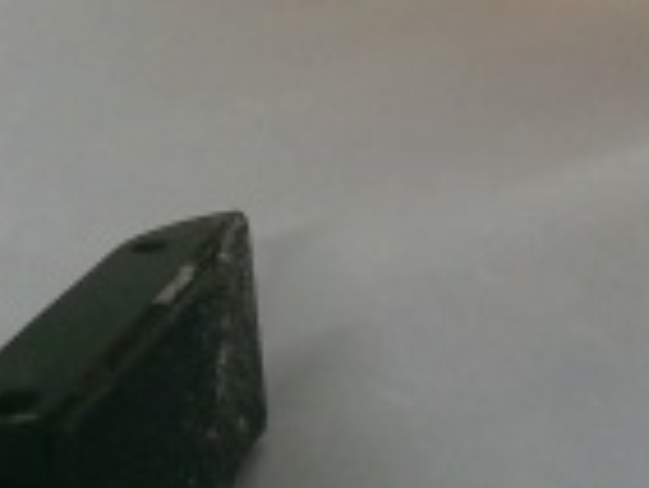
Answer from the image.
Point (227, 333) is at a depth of 8.9 centimetres.
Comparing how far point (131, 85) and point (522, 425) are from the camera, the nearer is point (522, 425).
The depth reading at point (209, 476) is 8.5 centimetres.
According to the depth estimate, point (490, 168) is 11.6 centimetres from the camera.
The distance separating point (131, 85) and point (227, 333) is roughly 5.2 centimetres.
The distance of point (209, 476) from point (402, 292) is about 3.4 centimetres.
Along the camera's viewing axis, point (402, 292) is 11.1 centimetres out.
